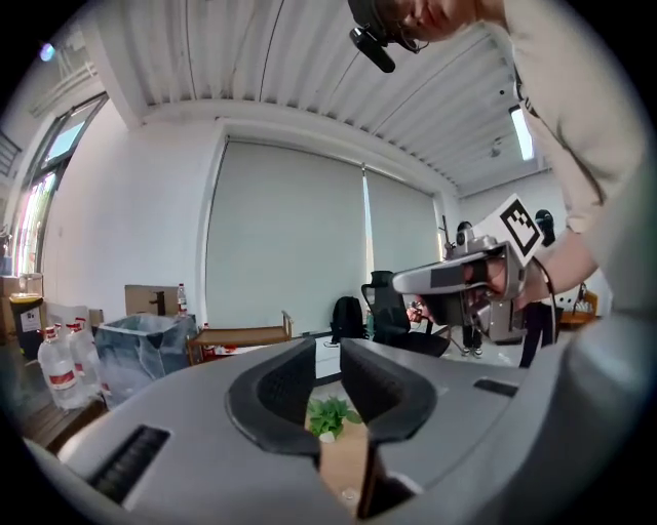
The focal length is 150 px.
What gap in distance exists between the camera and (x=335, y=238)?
5.705ft

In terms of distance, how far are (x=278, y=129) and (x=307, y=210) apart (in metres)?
0.995

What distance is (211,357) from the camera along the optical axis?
94.5cm

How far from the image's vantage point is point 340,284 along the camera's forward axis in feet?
5.624

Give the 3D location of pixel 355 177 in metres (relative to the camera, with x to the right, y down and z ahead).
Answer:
(0.370, -1.170, 1.961)

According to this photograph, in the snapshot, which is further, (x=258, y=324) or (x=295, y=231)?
(x=295, y=231)

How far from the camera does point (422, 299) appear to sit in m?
0.170

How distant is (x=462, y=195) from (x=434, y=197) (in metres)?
1.009

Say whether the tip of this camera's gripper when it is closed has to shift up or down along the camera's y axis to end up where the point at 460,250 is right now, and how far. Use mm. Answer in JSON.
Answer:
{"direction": "up", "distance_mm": 70}

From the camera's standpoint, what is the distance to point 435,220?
2.675 meters

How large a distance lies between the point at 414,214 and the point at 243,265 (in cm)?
261.0

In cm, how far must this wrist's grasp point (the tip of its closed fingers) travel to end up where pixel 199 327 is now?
138.8

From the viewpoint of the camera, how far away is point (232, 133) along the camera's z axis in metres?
1.270

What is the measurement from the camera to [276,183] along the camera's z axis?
59.86 inches

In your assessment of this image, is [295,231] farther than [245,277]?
Yes

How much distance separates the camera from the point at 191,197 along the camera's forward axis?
0.992 metres

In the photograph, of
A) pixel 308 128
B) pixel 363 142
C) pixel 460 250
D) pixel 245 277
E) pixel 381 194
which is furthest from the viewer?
pixel 381 194

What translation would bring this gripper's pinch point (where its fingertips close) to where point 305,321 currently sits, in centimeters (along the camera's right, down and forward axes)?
(-24.7, 55.1, 141.2)

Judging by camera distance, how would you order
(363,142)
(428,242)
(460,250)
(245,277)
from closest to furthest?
(460,250) < (245,277) < (363,142) < (428,242)

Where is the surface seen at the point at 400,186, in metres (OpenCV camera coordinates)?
(1.217, -1.298, 2.328)

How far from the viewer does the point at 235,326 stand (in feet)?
4.050

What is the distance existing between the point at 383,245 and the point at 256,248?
5.111 feet

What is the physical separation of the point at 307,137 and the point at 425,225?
2.353 metres

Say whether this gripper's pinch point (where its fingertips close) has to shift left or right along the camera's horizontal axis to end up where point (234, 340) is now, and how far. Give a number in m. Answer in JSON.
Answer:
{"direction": "left", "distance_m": 0.622}

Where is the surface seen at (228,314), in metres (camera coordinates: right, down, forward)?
(-0.904, 0.467, 1.220)

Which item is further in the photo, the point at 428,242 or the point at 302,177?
the point at 428,242

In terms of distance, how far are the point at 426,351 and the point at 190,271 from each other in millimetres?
1939
